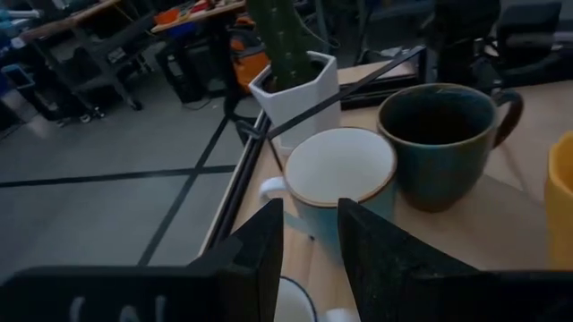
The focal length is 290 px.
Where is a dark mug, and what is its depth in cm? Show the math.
Position in the image: (436, 116)
Opposite edges: (450, 84), (450, 207)
Apparent size = 207 - 84 = 123 px
True size ~ 12.4 cm
Depth = focal length * true size / apparent size = 290 * 12.4 / 123 = 29.2 cm
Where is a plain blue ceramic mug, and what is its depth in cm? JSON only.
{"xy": [341, 164], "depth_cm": 23.6}
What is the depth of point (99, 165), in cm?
248.6
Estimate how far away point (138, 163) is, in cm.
233.2
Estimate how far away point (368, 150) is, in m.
0.236
